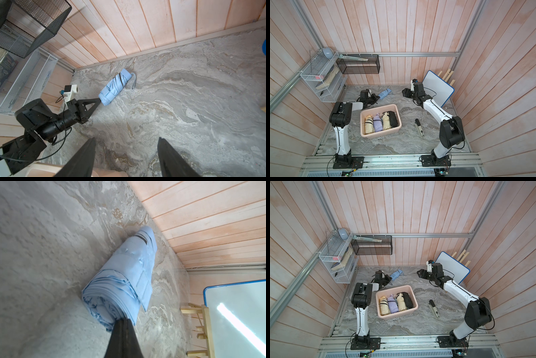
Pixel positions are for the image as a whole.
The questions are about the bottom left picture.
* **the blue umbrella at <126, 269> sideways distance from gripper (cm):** right: 0.3
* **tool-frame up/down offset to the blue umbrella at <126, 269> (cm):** up: 3.1
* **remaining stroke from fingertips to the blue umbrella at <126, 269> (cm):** 3.1
